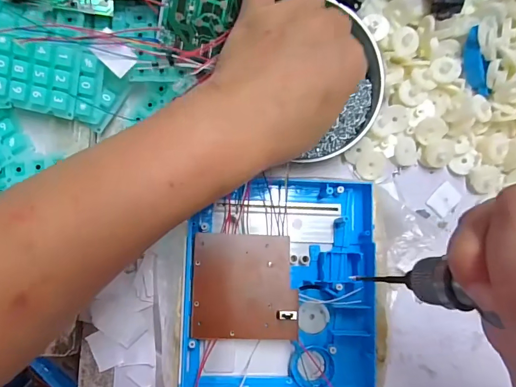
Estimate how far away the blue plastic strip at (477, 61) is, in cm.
30.3
